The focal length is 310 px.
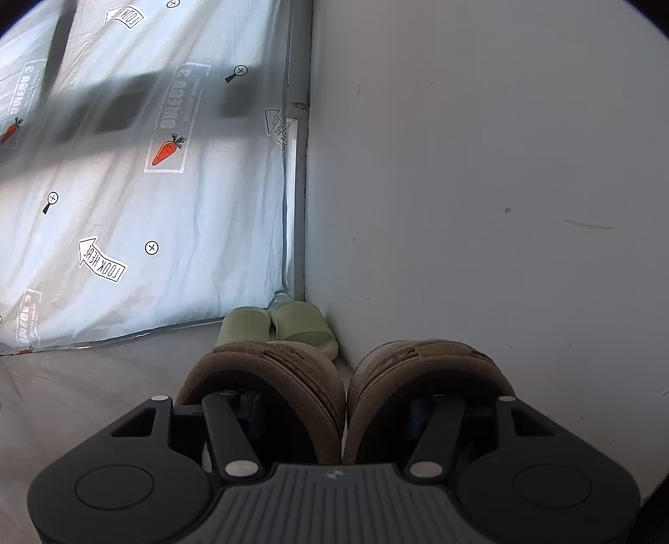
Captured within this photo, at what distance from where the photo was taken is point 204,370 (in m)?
0.093

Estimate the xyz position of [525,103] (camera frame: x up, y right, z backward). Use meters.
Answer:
(0.147, 0.139, -0.158)

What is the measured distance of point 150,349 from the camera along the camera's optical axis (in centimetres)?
54.8

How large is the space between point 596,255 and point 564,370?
0.082m

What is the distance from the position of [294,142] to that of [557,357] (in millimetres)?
606

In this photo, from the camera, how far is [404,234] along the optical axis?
33.9 centimetres

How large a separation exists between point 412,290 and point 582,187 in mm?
219

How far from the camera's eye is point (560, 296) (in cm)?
17.0

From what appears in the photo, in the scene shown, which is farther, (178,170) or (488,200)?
(178,170)

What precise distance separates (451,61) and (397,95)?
0.096 meters

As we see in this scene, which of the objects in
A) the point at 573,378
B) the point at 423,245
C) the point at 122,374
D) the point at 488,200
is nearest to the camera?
the point at 573,378

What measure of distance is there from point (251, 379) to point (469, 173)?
0.241 m

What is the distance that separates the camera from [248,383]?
0.090 m

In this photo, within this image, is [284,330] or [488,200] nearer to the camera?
[488,200]

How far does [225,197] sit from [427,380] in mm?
591

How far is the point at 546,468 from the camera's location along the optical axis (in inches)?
1.91

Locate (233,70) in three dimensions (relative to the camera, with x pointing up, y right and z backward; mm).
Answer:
(477, -200, -476)

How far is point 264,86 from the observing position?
503mm

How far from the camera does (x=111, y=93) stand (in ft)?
1.284

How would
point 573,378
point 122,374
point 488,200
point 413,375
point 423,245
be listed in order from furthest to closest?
point 122,374 → point 423,245 → point 488,200 → point 573,378 → point 413,375

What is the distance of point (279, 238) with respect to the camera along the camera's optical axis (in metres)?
0.656

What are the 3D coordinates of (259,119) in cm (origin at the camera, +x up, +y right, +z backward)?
(37.2, -14.5, -52.7)

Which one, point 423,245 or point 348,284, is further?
point 348,284
